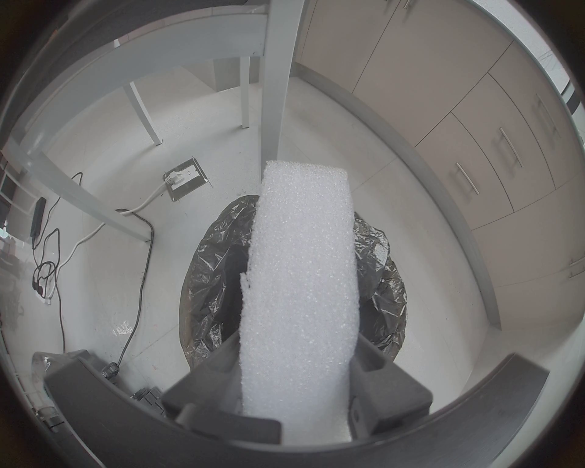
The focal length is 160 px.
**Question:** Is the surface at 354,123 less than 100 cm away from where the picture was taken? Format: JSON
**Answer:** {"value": true}

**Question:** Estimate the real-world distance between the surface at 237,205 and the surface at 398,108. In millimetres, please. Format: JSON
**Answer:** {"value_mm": 748}

